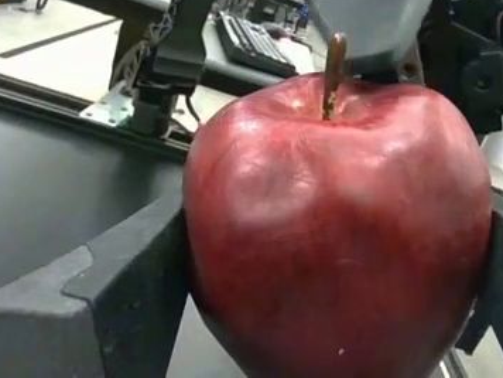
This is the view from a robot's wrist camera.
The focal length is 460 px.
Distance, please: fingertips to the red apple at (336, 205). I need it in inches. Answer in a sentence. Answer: The distance separating the red apple at (336, 205) from the fingertips is 1.5 inches.
